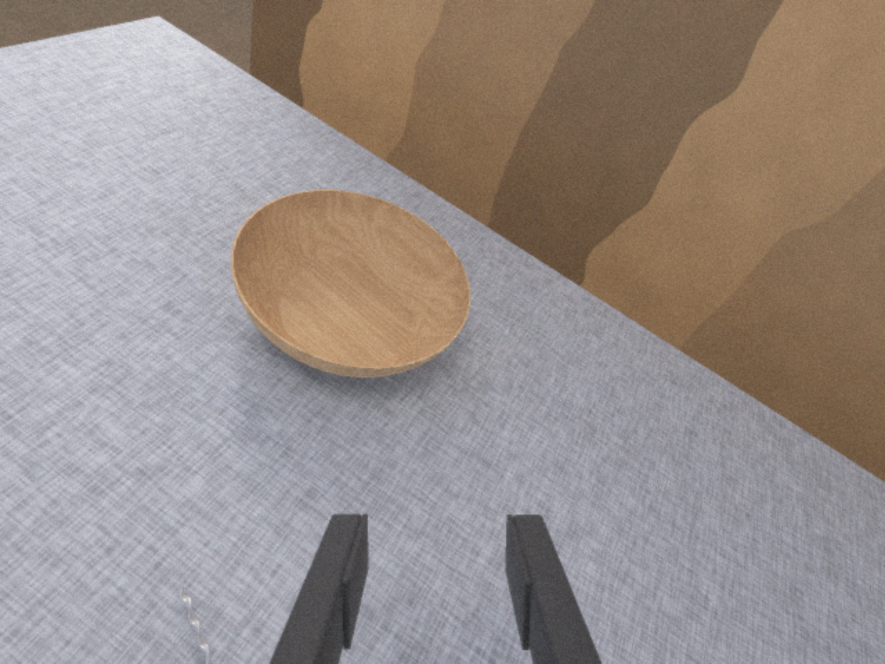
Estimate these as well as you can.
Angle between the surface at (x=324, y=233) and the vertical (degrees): 40°
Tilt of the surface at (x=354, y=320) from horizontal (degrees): 0°
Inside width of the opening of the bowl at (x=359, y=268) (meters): 0.135 m
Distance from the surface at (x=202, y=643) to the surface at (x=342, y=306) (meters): 0.190 m
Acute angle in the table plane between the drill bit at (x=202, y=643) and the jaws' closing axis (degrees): 55°
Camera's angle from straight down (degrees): 43°
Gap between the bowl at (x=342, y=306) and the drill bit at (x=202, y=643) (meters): 0.108 m
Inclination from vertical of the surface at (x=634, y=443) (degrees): 90°
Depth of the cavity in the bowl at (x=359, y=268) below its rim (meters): 0.040 m
